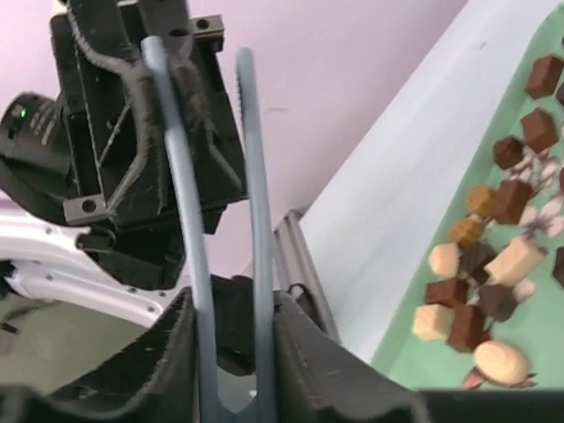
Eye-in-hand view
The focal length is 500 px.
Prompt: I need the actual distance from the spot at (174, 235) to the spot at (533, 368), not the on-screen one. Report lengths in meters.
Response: 0.250

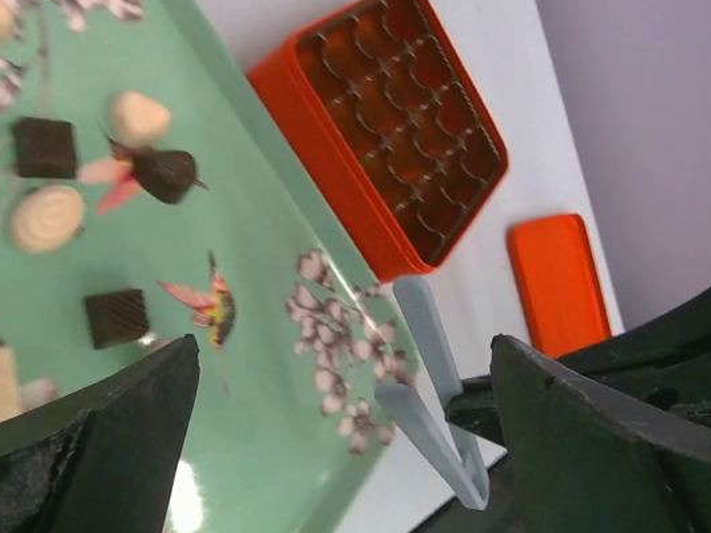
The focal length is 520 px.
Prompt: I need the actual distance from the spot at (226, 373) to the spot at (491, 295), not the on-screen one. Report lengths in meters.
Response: 0.298

